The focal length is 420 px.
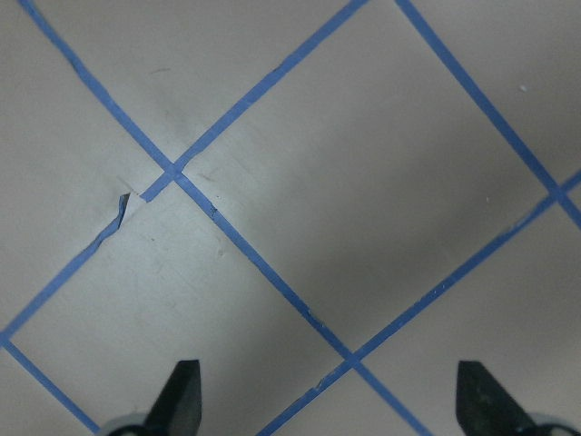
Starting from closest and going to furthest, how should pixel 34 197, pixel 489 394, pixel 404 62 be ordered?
pixel 489 394, pixel 404 62, pixel 34 197

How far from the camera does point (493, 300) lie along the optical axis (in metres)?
0.402

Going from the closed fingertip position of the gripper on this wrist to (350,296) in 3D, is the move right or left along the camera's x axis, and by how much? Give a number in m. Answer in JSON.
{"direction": "right", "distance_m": 0.043}

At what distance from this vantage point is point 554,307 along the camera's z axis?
401mm

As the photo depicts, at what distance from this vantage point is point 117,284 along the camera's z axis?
41.3 centimetres

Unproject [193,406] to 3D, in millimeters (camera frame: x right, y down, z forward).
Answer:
(-33, 61, 136)

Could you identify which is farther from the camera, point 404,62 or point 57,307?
point 57,307

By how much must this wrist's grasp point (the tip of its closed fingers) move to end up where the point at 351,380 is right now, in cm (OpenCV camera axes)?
(4.5, 10.4, 25.9)

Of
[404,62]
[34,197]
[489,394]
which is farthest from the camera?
[34,197]

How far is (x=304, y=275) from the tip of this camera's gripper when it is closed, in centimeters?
24.5

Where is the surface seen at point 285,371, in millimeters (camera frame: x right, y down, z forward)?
(-9, 154, 420)

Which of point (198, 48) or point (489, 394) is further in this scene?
point (198, 48)

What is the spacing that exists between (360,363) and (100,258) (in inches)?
10.87

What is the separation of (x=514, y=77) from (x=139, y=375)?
1.499 ft

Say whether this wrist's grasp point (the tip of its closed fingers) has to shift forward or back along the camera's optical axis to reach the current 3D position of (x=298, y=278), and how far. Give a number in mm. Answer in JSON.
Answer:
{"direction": "forward", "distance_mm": 246}

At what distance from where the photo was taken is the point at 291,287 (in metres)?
0.408

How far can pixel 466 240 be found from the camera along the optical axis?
394 millimetres

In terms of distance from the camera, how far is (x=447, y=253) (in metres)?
0.397

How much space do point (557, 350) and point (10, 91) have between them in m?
0.576

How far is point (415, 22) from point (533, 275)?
25.8cm

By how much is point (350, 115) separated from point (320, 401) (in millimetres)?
283

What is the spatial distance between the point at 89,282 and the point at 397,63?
358 millimetres

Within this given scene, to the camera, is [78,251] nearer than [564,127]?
No

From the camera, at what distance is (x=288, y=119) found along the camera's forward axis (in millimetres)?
384

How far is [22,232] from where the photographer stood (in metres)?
0.409

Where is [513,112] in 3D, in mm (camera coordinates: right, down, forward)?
(196, -94, 376)

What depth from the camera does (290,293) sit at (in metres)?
0.409
